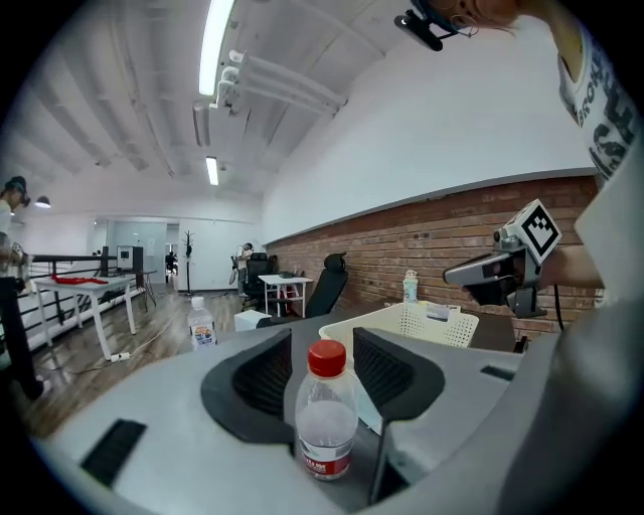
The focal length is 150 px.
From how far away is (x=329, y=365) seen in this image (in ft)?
0.271

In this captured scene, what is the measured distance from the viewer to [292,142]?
245.6 centimetres

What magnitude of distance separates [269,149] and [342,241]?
2621 millimetres

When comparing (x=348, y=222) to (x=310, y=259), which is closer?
(x=348, y=222)

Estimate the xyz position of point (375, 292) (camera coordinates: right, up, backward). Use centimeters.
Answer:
(44.2, -30.5, -121.7)

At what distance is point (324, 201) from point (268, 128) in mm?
1922

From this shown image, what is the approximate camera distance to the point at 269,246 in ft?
14.077

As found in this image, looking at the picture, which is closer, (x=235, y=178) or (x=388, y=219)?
(x=388, y=219)

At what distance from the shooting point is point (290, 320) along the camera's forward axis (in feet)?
3.063

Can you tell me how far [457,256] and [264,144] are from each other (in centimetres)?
343.0

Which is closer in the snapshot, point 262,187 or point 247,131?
point 247,131

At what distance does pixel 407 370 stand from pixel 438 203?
1.094 metres

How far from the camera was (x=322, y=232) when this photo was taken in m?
1.918

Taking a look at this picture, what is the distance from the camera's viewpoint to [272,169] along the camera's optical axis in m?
3.388

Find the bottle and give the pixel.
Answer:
[326, 422]

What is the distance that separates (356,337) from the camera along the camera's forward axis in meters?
0.091

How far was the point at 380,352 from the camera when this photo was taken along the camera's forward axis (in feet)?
0.215

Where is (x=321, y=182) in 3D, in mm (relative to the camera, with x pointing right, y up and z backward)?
(-17, 882, -1726)
